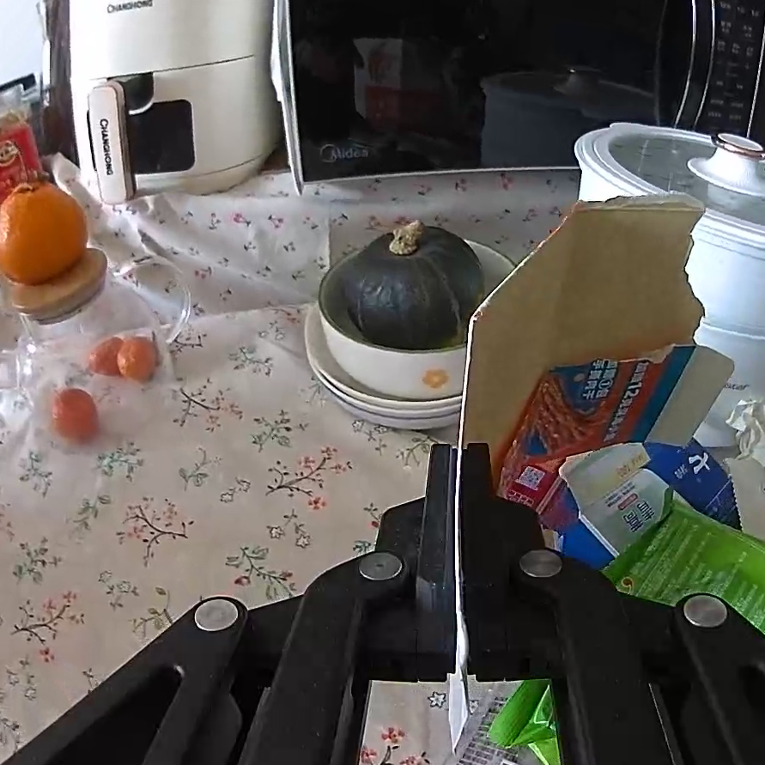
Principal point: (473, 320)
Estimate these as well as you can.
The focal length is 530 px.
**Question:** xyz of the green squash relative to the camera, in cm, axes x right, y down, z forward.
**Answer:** [-2.9, -2.8, 34.0]

